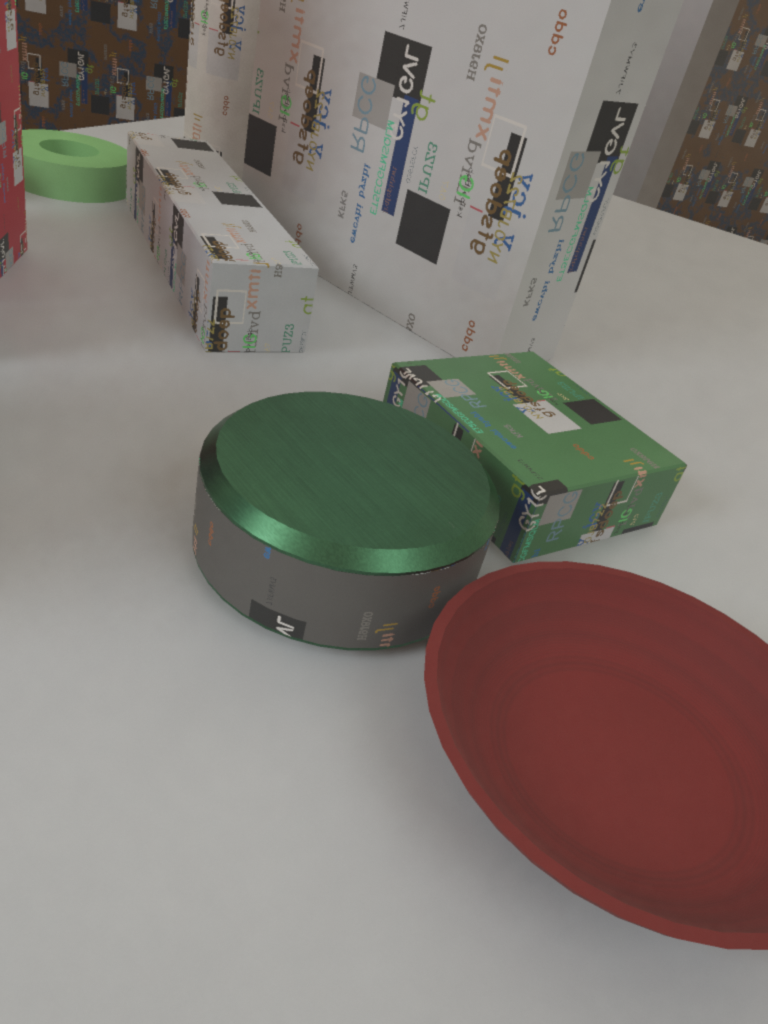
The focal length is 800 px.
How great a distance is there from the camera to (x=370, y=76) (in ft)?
1.197

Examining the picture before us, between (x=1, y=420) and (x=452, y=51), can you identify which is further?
(x=452, y=51)

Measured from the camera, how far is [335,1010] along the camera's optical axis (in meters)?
0.141

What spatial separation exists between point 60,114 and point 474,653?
2.515 metres

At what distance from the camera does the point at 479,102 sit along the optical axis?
1.084ft

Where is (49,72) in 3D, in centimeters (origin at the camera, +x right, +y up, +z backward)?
(-90.9, 119.4, -216.9)

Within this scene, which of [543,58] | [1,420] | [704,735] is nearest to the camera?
[704,735]

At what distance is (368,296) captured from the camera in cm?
40.7

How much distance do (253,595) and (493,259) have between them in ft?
0.695

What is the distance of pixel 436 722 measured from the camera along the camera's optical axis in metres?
0.170

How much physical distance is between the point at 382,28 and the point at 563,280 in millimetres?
136

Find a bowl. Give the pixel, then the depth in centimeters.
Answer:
(614, 741), 20.1 centimeters

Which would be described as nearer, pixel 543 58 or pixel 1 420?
pixel 1 420

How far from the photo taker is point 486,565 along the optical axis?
25.5 cm

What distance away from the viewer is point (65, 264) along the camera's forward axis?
1.220 feet

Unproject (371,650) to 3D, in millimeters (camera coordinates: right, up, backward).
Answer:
(-3, -37, -214)

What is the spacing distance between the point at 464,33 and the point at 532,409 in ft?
0.538

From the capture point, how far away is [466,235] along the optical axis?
354 millimetres
